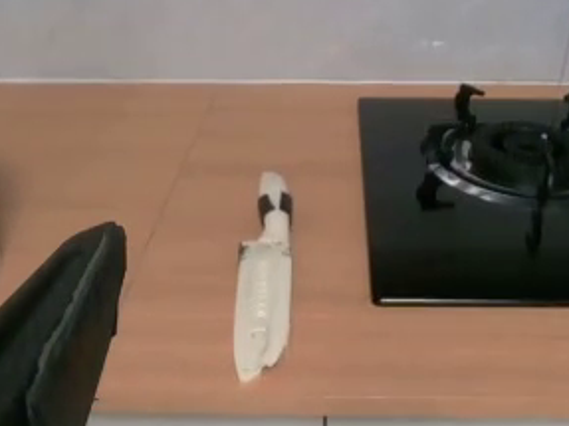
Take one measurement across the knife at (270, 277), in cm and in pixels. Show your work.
Real span ~ 4.1 cm
Opposite edges: (239, 276), (290, 279)
Span in the image = sqrt((290 - 239)**2 + (279 - 276)**2) = 51 px
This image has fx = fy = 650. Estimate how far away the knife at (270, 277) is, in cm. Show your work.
Depth = focal length * real span / span in the image = 650 * 4.1 / 51 = 52.3 cm
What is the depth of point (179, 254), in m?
0.556
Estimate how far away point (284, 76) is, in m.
0.914
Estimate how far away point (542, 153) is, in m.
0.674
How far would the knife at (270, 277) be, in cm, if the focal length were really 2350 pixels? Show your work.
Depth = focal length * real span / span in the image = 2350 * 4.1 / 51 = 188.9 cm
